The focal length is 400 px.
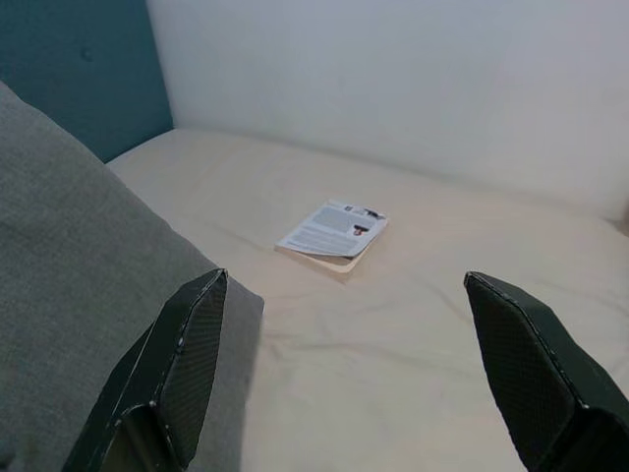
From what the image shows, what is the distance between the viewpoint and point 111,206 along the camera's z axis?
0.297 metres

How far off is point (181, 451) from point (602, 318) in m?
0.698

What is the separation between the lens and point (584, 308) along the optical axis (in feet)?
1.997

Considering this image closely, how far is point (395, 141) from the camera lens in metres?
0.917

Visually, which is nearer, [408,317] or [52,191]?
[52,191]

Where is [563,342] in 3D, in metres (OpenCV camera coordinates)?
(0.048, 0.022, 0.077)

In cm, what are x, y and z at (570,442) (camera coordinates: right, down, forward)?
(4.4, 3.6, 6.8)

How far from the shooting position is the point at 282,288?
2.048 feet

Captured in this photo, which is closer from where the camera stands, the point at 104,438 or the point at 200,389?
the point at 104,438

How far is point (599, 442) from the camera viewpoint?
0.214ft

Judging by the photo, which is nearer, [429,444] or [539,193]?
[429,444]

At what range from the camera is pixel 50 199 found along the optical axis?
0.259 m

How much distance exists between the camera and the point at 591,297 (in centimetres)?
62.8

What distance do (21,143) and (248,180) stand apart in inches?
24.86

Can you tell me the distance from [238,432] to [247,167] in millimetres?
652

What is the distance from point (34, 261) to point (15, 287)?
1.9cm

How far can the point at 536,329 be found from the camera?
80 mm
